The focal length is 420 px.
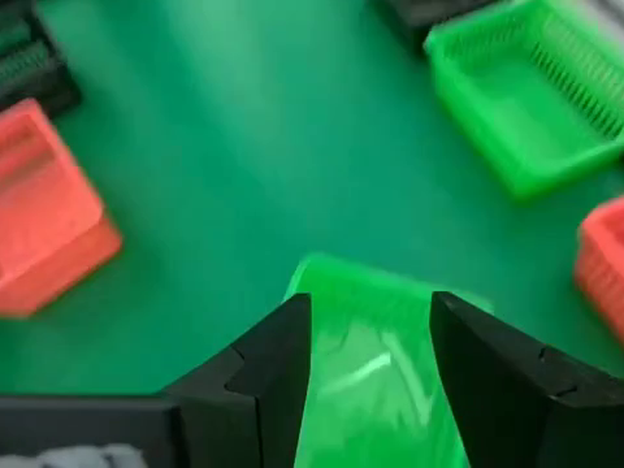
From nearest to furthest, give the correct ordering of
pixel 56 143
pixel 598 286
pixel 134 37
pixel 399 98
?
1. pixel 598 286
2. pixel 56 143
3. pixel 399 98
4. pixel 134 37

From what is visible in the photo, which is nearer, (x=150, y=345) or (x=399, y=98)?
(x=150, y=345)

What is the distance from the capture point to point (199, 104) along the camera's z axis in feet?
1.36

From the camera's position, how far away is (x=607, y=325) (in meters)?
0.26

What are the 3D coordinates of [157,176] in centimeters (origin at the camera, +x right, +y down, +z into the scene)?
(-13.6, -5.1, 38.0)

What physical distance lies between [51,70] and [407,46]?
1.098 feet

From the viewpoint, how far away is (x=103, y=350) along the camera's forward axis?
1.014 ft

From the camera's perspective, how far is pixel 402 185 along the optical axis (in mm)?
334

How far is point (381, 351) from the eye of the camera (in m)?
0.28

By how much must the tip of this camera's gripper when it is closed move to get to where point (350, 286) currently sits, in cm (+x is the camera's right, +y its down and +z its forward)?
(0.9, 1.3, 15.2)

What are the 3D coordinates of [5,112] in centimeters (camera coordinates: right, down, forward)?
(-28.3, -11.2, 39.9)

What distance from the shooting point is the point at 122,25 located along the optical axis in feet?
1.64

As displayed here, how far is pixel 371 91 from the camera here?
38.7 centimetres

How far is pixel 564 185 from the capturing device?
300mm

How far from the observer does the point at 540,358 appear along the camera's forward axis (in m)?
0.07

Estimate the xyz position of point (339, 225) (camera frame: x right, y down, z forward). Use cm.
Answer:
(2.2, -0.7, 32.6)

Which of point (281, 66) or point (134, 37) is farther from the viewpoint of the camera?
point (134, 37)

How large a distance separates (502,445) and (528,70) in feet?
1.23

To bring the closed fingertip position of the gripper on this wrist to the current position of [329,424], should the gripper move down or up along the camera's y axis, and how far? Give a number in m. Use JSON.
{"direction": "down", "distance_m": 0.099}

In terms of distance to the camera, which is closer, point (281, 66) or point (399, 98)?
point (399, 98)

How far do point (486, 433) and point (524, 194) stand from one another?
261 mm

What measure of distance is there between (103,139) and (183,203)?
125 mm

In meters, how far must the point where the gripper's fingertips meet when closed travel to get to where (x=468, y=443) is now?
0.04

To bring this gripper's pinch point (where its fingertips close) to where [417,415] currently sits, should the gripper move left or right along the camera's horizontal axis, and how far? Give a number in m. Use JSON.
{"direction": "right", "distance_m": 0.050}

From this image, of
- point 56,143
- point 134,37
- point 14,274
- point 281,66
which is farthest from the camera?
point 134,37

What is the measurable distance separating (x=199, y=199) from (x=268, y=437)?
1.036ft

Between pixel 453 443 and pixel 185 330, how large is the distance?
0.19 meters
